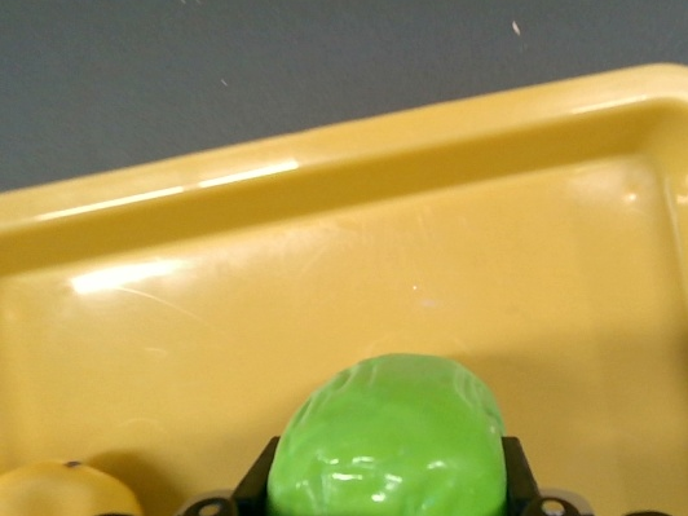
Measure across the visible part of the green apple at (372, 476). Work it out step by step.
True span ≈ 5.8 cm
Opposite edges: (269, 476), (505, 476)
Span in the image = 505 − 269 = 236 px
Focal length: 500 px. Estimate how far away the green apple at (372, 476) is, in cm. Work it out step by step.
Distance from the camera = focal length × true span ÷ span in the image = 500 × 5.8 ÷ 236 = 12.3 cm
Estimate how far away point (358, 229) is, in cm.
19.9
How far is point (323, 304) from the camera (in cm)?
19.7
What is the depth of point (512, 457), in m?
0.138
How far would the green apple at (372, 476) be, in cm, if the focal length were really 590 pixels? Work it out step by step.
Distance from the camera = focal length × true span ÷ span in the image = 590 × 5.8 ÷ 236 = 14.5 cm
